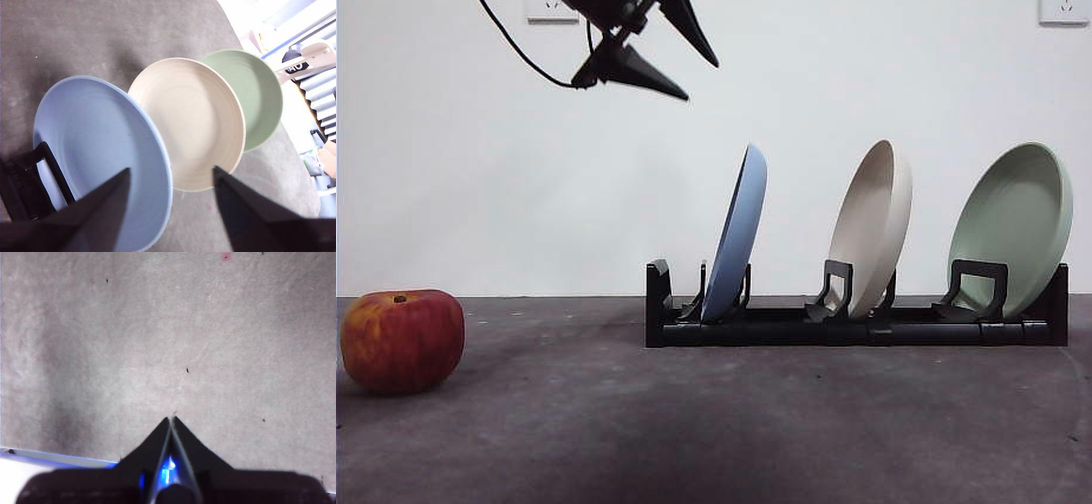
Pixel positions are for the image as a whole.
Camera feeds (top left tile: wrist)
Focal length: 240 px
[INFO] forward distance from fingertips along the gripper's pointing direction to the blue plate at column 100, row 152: 14.6 centimeters
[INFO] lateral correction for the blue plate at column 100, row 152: left
